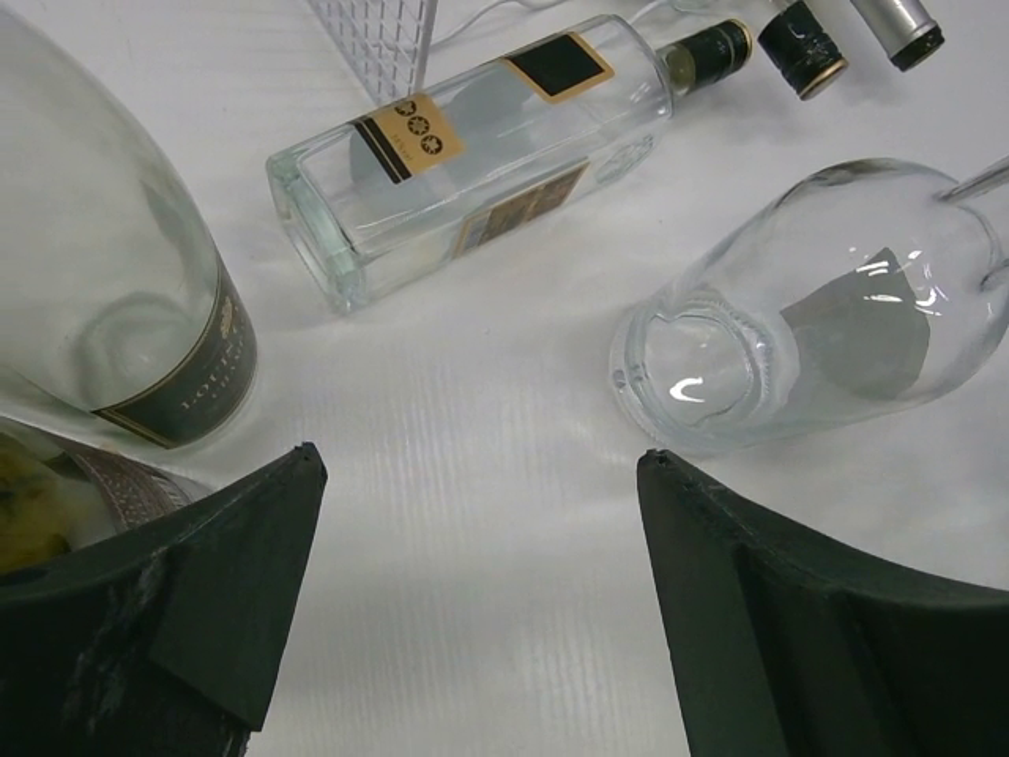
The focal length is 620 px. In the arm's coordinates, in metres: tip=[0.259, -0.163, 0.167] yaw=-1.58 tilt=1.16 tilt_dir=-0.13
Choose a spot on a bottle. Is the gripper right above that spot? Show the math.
Bottle: pixel (412, 185)
Spot straight below the gripper: (412, 510)
Offset right in the image ~ -0.012 m
Offset up in the image ~ 0.131 m
Image right, in the arm's axes = (cos(yaw), sin(yaw)) = (cos(-1.58), sin(-1.58)) = (-0.009, -1.000)
Image up, in the arm's axes = (-sin(yaw), cos(yaw)) = (1.000, -0.009)
Move = offset right * image right + offset up * image up = -0.012 * (-0.009, -1.000) + 0.131 * (1.000, -0.009) = (0.131, 0.011) m
New position = tip + move = (0.259, -0.163) + (0.131, 0.011) = (0.390, -0.152) m
Length of the move = sqrt(0.131**2 + 0.011**2) = 0.131 m
Lined up (within 0.02 m)? 0.131 >= 0.02, so no
